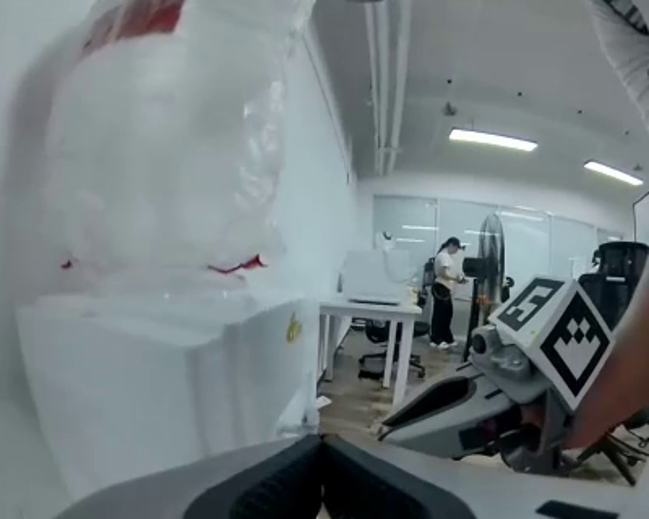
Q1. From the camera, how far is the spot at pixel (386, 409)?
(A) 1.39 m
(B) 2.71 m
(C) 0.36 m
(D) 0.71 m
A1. A

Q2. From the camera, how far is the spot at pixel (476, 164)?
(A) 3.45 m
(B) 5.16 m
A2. A

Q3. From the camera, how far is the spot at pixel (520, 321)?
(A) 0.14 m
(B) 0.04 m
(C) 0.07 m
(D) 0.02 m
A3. A

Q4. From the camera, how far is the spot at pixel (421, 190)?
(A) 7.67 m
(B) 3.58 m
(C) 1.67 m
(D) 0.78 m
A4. B

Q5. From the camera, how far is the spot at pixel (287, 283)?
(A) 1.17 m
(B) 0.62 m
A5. A

